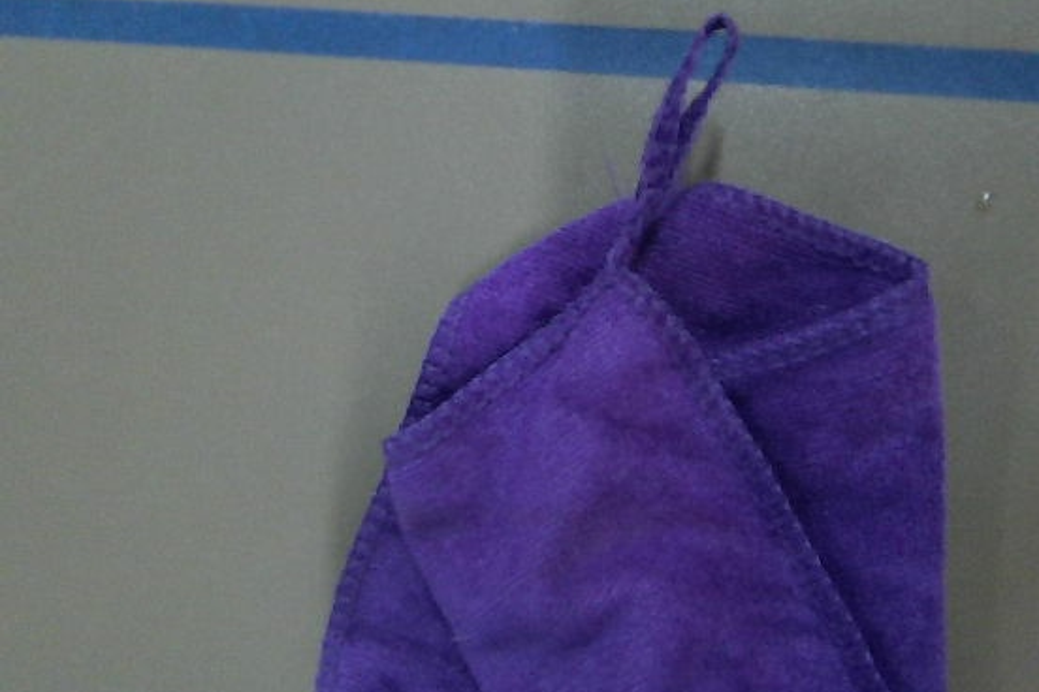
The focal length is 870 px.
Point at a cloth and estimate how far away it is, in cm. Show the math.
Location: (637, 612)
Opposite edges: (392, 435), (942, 435)
Size in the image = 942 − 392 = 550 px
Real size ≈ 10.4 cm
Distance from the camera = focal length × real size / size in the image = 870 × 10.4 / 550 = 16.5 cm
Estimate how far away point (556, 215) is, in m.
0.182
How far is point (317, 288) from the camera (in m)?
0.187
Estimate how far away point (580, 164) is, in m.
0.182
